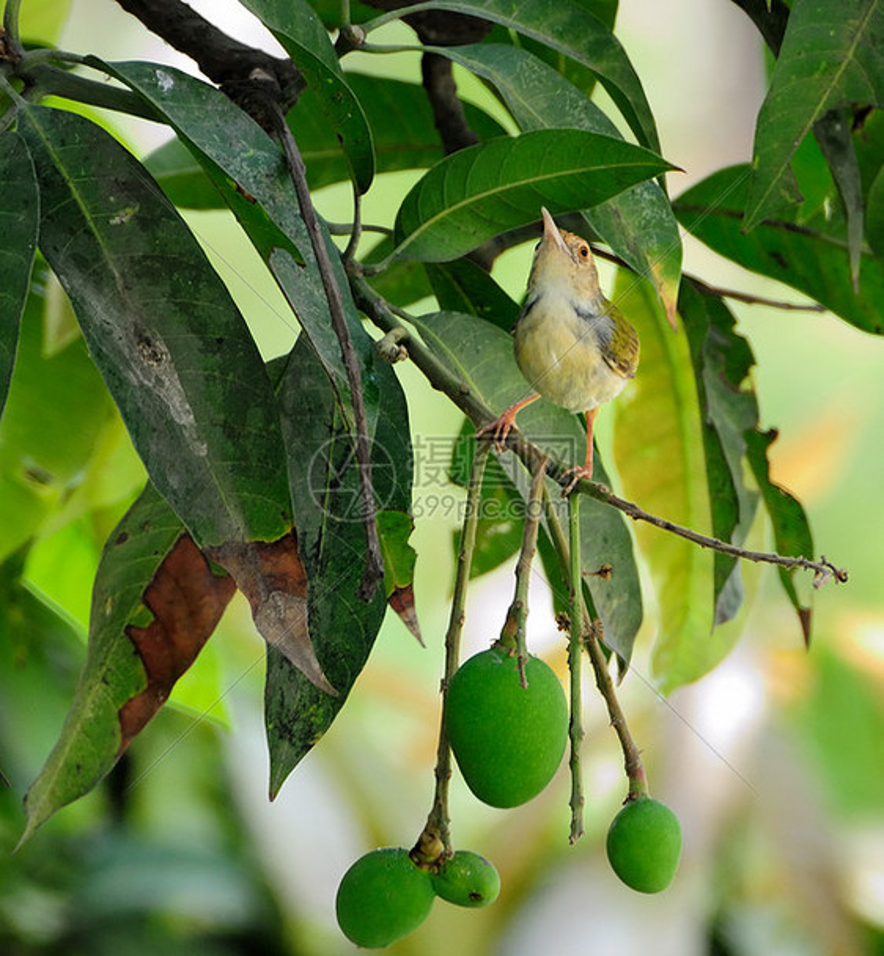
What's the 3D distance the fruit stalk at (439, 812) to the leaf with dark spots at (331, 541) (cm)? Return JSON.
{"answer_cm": 10}
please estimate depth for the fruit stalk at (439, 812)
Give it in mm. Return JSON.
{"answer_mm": 519}
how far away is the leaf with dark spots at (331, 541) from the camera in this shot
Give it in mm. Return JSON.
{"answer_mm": 566}
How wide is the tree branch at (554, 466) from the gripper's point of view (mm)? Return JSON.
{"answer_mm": 7}
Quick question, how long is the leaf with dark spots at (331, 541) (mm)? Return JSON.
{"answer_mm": 143}
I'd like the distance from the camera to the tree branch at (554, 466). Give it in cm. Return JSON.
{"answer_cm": 51}
